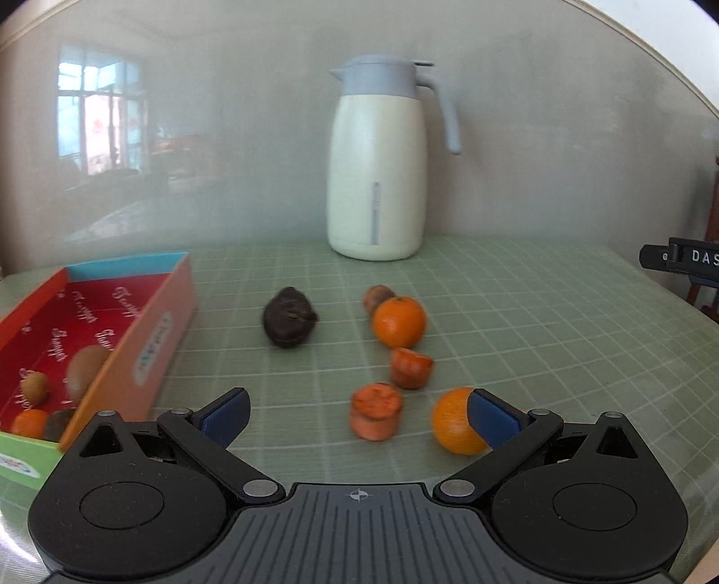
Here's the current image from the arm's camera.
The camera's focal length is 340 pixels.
Does a 10 cm opening suffice to grasp the dark wrinkled fruit near (x=289, y=317) across its width? Reply YES or NO. Answer: YES
How far is the cream thermos jug near (x=376, y=180) from me, looking through this camera? (Unit: cm) Tell me briefly. Answer: Roughly 37.0 cm from the viewpoint.
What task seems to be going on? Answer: Sorting produce into a box
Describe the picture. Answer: Black gripper fingers with blue pads point toward a table where oranges, orange chunks and darker fruit lie between a colorful open box on the left and a cream jug with a grey lid at the back.
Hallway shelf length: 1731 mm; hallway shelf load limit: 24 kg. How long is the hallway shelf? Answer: The hallway shelf is 1731 mm long.
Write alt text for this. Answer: A gripper faces a green-clothed table with scattered produce, a colorful box and a cream jug.
